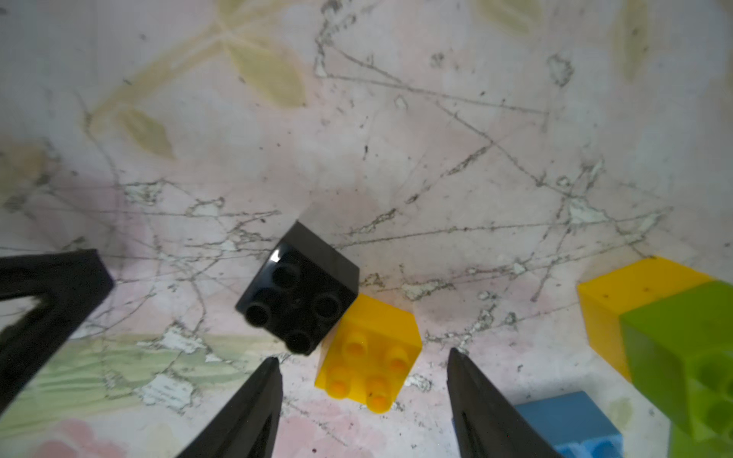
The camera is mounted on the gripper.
Q: If the blue brick at (566, 418) were pushed directly toward the centre of the photo, which way would it move in the image, right or left?
A) left
B) right
A: A
Q: If a detector's box slid from the green brick at (665, 350) onto the yellow brick at (375, 347) by mistake, did it slide left or right?
A) right
B) left
A: B
Q: Which side should I shove the green brick at (665, 350) from, left or right, so it slides out of the frame across the closer side edge?
A) left
B) right
A: A
Q: Which side edge of the image does the blue brick at (566, 418) manage to be nearer to than the yellow brick at (375, 347), left or right?
A) right
B) left
A: A
Q: If a robot cleared objects in order of distance from the camera, farthest first, would the green brick at (665, 350) be cleared before the blue brick at (566, 418)?
A) yes
B) no
A: B
